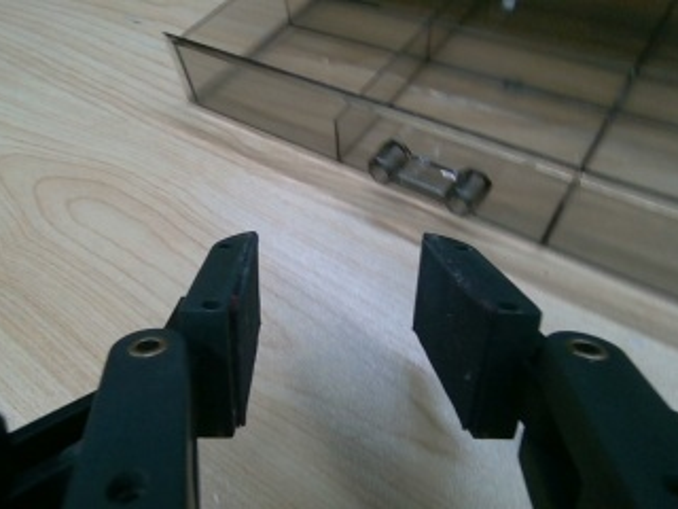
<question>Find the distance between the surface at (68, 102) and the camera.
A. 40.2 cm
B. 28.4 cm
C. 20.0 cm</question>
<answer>C</answer>
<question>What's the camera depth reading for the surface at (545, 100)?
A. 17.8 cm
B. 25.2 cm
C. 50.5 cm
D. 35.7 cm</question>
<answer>A</answer>
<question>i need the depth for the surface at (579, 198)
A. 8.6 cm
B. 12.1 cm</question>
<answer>B</answer>
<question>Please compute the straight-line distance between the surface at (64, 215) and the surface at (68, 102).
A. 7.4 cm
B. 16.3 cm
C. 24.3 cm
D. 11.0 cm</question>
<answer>A</answer>
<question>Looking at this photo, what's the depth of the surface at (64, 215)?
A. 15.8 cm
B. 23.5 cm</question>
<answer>A</answer>
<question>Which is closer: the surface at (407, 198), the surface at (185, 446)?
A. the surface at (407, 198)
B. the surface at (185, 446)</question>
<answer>B</answer>
